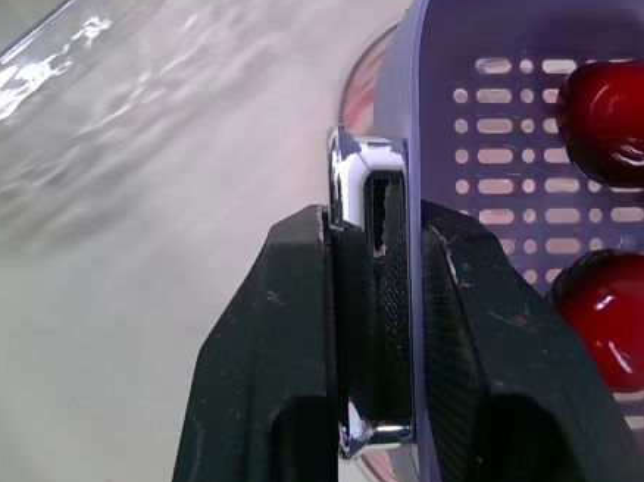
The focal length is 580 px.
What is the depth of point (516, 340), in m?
0.061
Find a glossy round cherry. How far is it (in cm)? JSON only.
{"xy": [630, 118], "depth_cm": 12.9}
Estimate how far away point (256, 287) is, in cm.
7.3
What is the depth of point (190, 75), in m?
0.250
